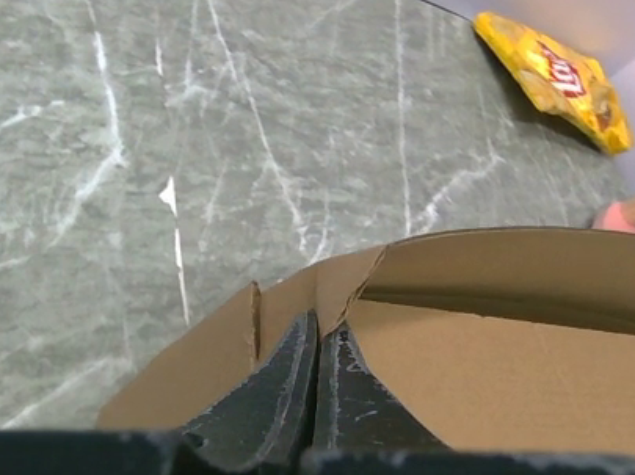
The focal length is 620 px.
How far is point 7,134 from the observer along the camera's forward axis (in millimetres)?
356

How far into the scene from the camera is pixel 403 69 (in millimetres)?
600

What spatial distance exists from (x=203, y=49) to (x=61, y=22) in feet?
0.325

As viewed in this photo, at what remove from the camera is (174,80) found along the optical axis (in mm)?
438

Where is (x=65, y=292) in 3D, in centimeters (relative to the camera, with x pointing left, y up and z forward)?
(13.5, -3.0, 33.4)

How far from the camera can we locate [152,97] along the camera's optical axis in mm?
422

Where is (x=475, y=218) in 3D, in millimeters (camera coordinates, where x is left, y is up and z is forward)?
(-146, 17, 560)

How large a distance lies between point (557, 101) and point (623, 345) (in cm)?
45.5

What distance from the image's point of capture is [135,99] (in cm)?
41.4

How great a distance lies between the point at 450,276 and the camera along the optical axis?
20.0cm

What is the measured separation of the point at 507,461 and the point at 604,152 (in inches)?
32.40

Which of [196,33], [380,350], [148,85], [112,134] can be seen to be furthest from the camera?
[196,33]

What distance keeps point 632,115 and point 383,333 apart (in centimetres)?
75.4

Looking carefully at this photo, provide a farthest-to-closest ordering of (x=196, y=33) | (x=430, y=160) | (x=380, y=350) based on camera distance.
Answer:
(x=430, y=160) → (x=196, y=33) → (x=380, y=350)

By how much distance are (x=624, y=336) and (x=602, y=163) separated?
568mm

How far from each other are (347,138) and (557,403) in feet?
1.082

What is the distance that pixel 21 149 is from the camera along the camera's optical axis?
14.03 inches

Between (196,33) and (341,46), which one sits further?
(341,46)

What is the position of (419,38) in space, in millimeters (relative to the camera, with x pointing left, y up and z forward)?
(-107, 207, 639)

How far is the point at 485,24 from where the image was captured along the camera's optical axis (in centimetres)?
69.3

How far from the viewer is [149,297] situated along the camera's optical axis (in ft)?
1.176

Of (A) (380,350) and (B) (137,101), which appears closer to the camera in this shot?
(A) (380,350)

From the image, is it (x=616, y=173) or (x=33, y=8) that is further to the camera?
(x=616, y=173)
